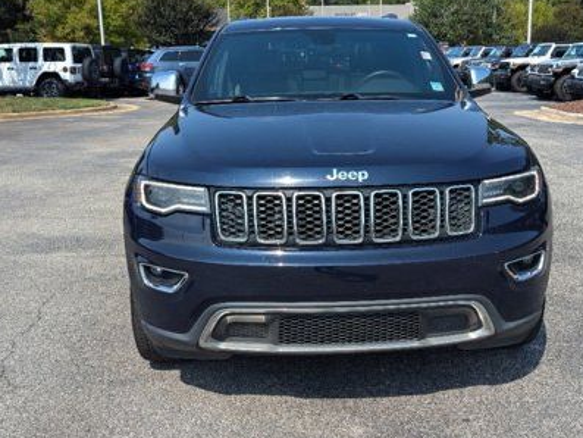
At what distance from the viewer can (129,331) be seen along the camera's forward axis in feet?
12.6

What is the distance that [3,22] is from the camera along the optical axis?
40163 millimetres

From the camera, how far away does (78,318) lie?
13.2 feet

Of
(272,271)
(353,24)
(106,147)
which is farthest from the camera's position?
(106,147)

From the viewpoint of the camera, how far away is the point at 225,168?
2.77 metres

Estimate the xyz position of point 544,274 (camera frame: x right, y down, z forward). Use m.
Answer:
(1.01, 0.22, 2.88)

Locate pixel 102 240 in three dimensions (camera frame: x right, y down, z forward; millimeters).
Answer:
(-1445, 161, 5626)

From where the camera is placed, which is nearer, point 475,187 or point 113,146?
point 475,187

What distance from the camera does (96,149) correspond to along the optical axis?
11.1 metres

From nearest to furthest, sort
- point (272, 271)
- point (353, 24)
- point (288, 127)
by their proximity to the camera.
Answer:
point (272, 271) → point (288, 127) → point (353, 24)

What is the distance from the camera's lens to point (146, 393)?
318 centimetres

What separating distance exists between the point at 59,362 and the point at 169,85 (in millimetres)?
1994

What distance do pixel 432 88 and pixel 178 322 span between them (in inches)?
79.6

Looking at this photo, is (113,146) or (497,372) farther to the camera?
(113,146)

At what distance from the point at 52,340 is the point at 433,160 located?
2.18 metres

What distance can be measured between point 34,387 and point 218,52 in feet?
7.13

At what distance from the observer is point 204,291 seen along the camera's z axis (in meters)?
2.70

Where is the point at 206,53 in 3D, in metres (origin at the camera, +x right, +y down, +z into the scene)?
(-0.52, -1.01, 4.42)

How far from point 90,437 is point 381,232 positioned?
1.35 m

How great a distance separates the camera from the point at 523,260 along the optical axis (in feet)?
9.16

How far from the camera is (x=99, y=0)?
34.2 metres

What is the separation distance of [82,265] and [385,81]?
7.93 feet

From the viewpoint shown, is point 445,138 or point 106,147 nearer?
point 445,138
